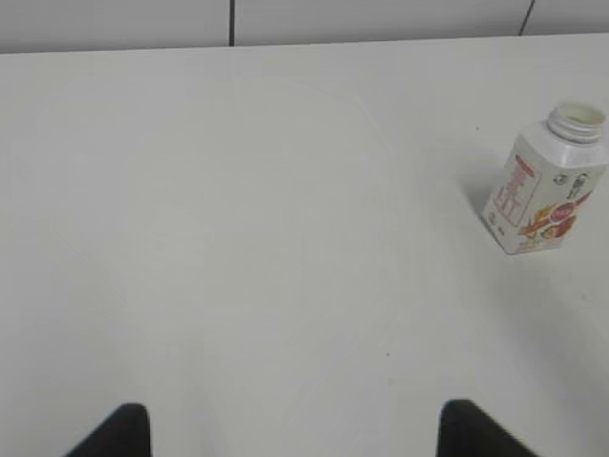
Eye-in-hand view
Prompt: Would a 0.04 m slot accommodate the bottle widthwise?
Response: No

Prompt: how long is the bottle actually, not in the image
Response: 0.117 m

